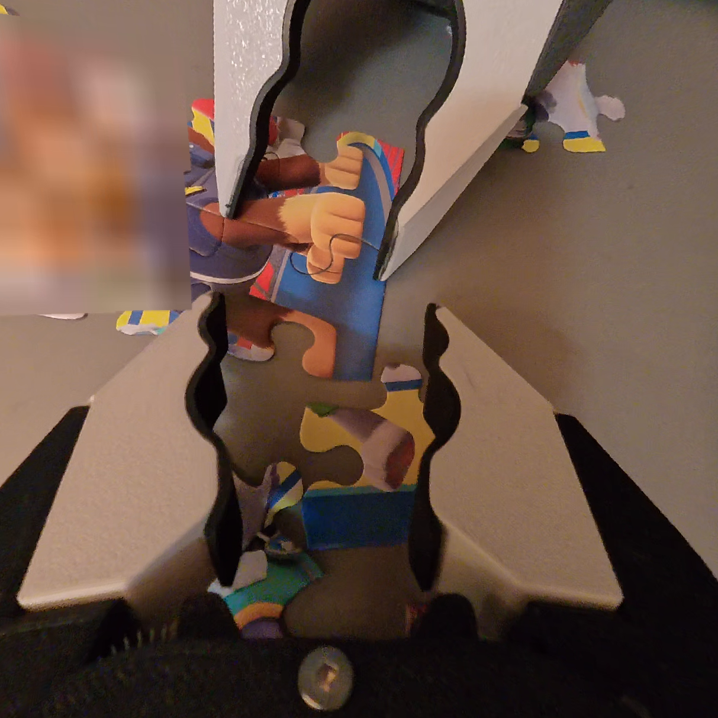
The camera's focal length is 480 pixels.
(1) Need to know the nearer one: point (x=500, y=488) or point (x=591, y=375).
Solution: Going with point (x=500, y=488).
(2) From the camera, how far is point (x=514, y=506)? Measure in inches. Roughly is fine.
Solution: 3 inches.
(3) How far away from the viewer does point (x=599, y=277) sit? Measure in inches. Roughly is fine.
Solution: Looks like 8 inches.
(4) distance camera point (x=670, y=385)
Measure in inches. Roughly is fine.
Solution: Around 7 inches.
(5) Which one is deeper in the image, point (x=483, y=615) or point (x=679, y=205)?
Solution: Point (x=679, y=205) is further away.
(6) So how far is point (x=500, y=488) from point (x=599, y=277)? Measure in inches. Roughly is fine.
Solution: Close to 6 inches.
